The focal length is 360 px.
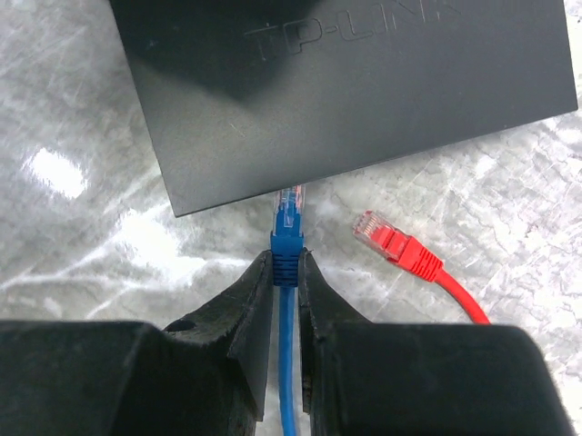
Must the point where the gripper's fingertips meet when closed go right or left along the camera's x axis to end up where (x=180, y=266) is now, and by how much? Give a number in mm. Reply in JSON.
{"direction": "left", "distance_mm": 44}

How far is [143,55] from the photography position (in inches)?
4.59

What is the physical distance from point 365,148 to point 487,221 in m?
0.079

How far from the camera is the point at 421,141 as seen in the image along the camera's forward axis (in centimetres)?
13.1

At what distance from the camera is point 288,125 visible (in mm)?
124

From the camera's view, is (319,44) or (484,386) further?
(319,44)

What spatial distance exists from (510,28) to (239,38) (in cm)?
9.8

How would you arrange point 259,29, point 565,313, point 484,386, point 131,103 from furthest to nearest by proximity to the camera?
point 565,313 > point 131,103 > point 259,29 > point 484,386

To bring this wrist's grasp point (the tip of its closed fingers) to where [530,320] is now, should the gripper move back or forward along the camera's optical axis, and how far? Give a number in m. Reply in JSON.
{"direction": "forward", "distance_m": 0.024}

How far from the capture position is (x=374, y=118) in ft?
0.419

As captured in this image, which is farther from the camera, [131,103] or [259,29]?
[131,103]

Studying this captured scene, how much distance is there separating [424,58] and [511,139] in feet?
0.218

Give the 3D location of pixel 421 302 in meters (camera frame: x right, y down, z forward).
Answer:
(0.058, 0.041, 0.166)

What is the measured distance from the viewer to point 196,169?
0.405 feet

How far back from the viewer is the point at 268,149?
125mm

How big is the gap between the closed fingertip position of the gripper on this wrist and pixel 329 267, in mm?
22

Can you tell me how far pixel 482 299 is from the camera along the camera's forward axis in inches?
6.67

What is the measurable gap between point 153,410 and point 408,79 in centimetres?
12.6

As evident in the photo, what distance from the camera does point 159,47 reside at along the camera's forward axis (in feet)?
0.383

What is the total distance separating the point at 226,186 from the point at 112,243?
0.061 meters

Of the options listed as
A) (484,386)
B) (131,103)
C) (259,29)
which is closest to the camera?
(484,386)

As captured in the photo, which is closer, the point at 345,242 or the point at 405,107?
the point at 405,107

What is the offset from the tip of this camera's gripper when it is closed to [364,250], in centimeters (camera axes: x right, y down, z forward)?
(3.5, -0.3, 1.1)

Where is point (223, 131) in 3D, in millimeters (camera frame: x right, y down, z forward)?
(-25, -29, 122)

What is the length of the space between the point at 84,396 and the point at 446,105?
13.5 centimetres

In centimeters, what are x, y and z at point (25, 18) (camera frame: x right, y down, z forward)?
(-10.3, -7.5, 13.4)

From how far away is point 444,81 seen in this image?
129 mm
